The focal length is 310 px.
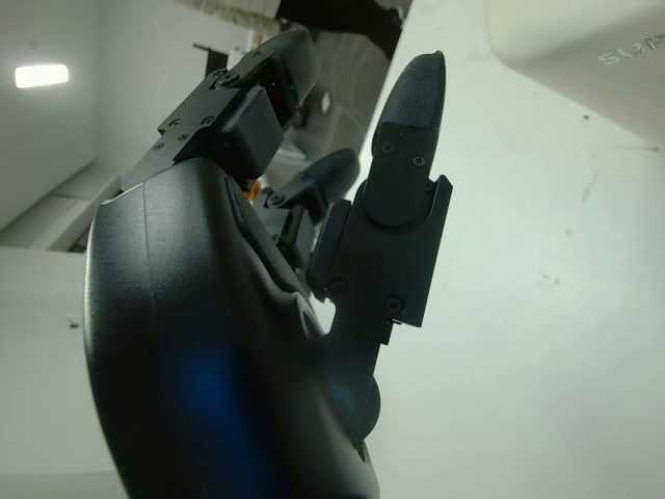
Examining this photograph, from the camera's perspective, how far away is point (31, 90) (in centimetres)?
261.7

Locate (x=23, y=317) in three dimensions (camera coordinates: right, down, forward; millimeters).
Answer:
(-2049, 518, 2058)

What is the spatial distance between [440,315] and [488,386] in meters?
0.09

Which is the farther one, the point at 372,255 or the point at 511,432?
the point at 511,432

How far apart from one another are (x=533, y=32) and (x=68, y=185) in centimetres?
433.4

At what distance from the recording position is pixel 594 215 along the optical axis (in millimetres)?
226

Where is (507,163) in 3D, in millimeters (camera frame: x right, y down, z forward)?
(177, -75, 298)

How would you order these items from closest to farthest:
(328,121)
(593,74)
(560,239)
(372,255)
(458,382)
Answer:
(372,255) → (593,74) → (560,239) → (458,382) → (328,121)

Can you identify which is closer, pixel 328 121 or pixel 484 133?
pixel 484 133

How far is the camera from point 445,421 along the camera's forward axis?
0.33 meters

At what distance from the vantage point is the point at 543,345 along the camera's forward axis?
0.25m

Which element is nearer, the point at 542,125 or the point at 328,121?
the point at 542,125

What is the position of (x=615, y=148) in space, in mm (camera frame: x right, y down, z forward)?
(210, -67, 218)

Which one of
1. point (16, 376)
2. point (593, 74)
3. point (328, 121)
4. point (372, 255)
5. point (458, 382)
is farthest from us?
point (328, 121)

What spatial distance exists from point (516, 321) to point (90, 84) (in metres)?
4.30

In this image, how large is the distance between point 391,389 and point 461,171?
0.30 m

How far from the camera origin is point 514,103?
0.979ft

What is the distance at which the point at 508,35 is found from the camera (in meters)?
0.12

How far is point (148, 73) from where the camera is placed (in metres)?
3.23

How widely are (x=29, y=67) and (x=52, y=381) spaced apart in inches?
99.88

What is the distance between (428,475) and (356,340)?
37.3cm

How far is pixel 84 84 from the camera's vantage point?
3140mm

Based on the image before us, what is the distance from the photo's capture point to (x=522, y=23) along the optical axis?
0.12m
